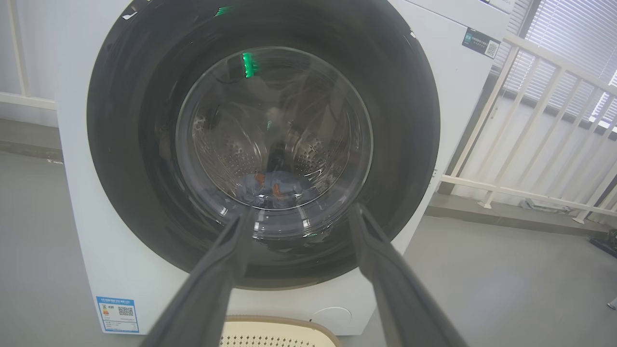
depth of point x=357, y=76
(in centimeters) 31.4
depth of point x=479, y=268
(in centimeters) 105.9
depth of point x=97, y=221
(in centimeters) 35.5
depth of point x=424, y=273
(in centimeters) 94.1
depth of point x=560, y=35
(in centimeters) 121.1
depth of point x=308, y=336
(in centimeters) 47.7
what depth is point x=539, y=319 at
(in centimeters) 82.9
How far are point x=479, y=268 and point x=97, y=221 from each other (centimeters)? 135.6
